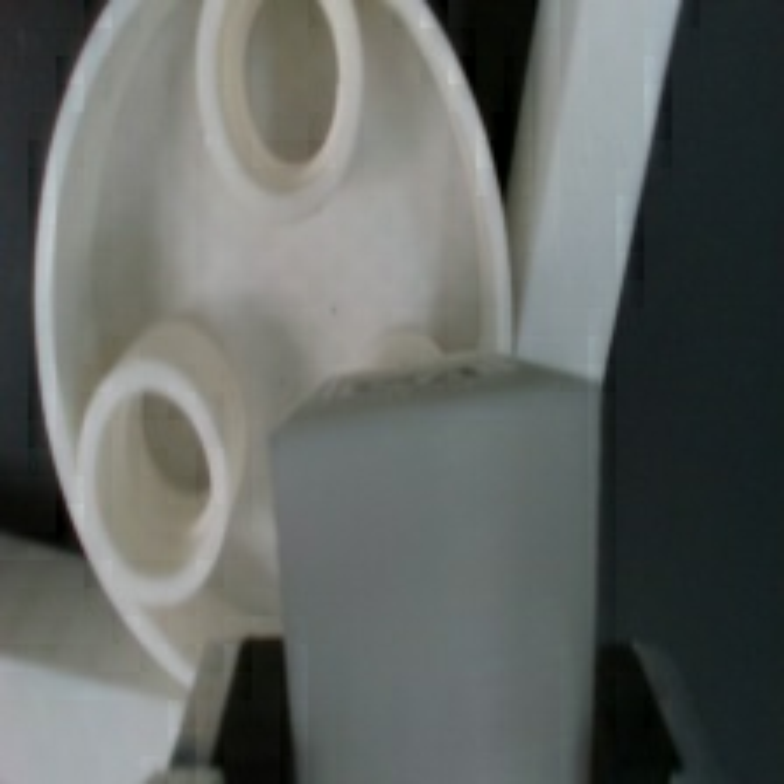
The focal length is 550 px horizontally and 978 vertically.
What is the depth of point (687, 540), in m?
0.169
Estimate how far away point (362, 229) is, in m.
0.139
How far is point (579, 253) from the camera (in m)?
0.122
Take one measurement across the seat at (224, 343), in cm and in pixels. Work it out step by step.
True size ~ 10.3 cm
Edge pixels: (36, 343), (509, 343)
Size in the image = 509 - 36 = 473 px
